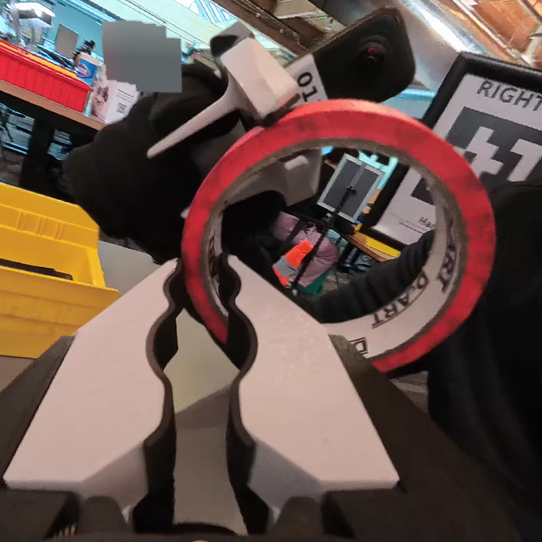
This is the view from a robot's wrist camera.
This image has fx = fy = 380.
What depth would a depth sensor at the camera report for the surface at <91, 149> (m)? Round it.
around 0.21 meters
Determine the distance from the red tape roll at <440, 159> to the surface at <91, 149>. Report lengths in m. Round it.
around 0.18 meters
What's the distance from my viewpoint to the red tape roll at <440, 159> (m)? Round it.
around 0.12 meters
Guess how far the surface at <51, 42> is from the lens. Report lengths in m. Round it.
around 4.70 meters
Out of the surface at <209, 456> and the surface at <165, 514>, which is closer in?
the surface at <165, 514>
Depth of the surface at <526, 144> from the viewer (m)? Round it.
around 0.68 meters
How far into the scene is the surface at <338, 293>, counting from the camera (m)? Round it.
around 0.48 meters
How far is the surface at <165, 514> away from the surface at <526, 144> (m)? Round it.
around 0.72 meters
